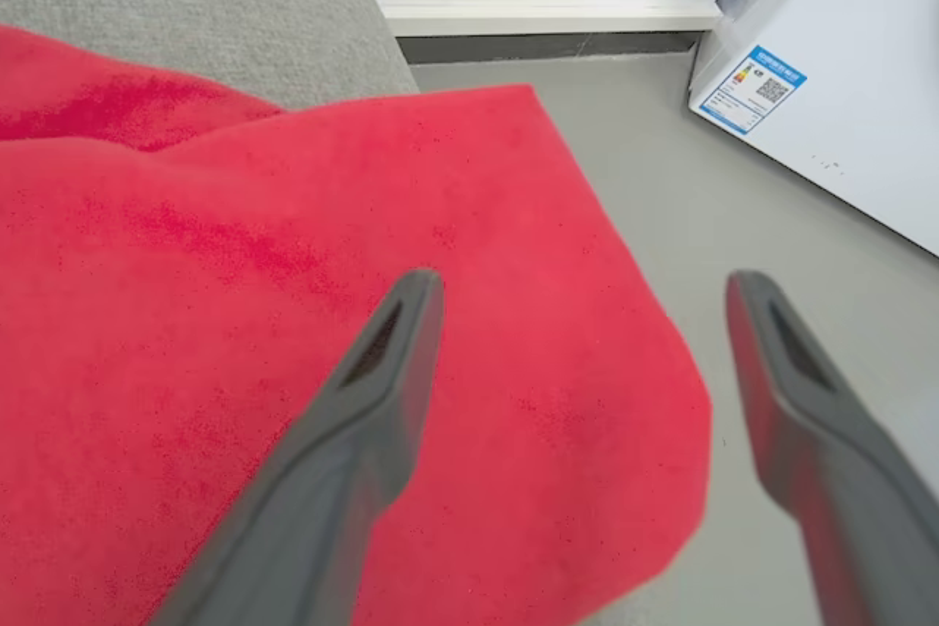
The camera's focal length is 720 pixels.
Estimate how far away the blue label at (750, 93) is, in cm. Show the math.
Real size ≈ 9.7 cm
Endpoints: (722, 123), (782, 61)
Apparent size = sqrt((782 - 722)^2 + (123 - 61)^2) = 86 px
Distance from the camera = focal length * real size / apparent size = 720 * 9.7 / 86 = 81.2 cm
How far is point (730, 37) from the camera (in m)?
0.803
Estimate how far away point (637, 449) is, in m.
0.171
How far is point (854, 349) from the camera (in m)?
0.778
